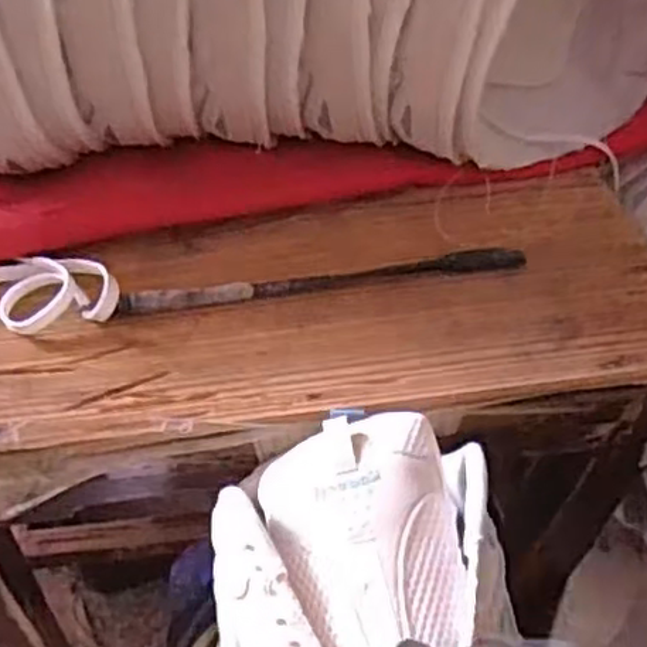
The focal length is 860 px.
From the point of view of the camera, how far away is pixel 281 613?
342 mm

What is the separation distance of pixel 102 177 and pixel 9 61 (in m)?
0.085

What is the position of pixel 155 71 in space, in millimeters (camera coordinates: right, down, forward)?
(-85, -126, 430)

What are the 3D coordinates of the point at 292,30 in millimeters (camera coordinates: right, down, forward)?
(-16, -147, 432)

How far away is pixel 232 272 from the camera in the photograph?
1.490ft

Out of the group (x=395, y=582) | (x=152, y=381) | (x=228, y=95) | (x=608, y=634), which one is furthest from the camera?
(x=608, y=634)

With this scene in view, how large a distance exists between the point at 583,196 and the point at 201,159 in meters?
0.225

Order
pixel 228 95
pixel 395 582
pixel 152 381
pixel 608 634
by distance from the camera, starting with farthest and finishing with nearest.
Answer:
pixel 608 634 > pixel 228 95 > pixel 152 381 > pixel 395 582

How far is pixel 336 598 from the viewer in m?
0.347

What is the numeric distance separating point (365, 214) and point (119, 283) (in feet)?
0.469

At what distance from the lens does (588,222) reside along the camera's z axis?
0.495 m

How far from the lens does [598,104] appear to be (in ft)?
1.861

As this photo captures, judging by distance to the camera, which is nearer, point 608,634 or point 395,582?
point 395,582

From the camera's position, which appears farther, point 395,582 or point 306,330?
point 306,330

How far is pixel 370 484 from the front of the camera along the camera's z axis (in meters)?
0.363

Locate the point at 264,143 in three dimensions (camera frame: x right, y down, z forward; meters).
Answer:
(-0.034, -0.102, 0.485)

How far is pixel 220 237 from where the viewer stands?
476mm

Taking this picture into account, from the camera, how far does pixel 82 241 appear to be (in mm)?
451

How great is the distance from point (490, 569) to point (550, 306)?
0.151m

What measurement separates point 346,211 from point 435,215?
0.050m

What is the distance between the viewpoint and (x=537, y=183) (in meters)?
0.511

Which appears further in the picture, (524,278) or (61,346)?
(524,278)
